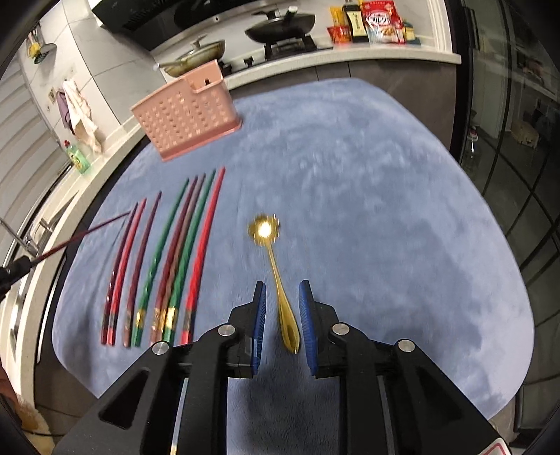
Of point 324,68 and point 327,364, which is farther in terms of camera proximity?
point 324,68

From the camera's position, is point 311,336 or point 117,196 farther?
point 117,196

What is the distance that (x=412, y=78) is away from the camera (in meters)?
0.556

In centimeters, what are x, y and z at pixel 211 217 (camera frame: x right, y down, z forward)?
(-7.6, -1.9, 22.9)

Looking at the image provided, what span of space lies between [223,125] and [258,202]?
0.768 feet

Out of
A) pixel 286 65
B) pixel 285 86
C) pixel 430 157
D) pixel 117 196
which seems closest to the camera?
pixel 430 157

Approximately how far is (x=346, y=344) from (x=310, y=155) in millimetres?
227

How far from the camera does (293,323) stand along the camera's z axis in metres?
0.141

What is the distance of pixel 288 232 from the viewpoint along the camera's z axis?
0.189 metres

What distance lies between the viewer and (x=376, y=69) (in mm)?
558

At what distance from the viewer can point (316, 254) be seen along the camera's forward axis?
0.554 ft

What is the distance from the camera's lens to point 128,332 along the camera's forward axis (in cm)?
16.5

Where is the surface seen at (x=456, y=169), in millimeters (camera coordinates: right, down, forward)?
(197, -74, 177)

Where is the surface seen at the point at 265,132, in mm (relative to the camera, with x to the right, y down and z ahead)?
(-27, -168, 326)

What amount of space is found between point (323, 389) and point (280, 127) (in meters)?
0.346

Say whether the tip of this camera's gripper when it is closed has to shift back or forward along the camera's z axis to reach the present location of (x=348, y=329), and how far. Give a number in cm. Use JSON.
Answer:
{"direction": "back", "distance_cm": 5.4}

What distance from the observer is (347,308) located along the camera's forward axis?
13.7cm

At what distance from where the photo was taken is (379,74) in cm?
57.2

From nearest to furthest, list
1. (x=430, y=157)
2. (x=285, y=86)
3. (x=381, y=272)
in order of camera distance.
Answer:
(x=381, y=272) → (x=430, y=157) → (x=285, y=86)

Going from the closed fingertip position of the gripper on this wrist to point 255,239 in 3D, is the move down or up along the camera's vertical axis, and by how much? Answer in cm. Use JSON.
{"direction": "up", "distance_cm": 3.3}

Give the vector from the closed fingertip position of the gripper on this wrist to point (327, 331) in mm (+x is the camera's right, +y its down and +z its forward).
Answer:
(17, 2, -50)

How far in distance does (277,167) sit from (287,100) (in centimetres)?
26.3

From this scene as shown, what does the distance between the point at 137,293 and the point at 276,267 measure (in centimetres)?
16.4

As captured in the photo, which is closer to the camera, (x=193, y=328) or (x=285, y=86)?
(x=193, y=328)

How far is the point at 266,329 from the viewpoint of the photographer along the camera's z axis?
0.472ft

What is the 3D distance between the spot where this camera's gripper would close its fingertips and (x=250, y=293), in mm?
45

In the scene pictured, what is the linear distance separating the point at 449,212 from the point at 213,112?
388mm
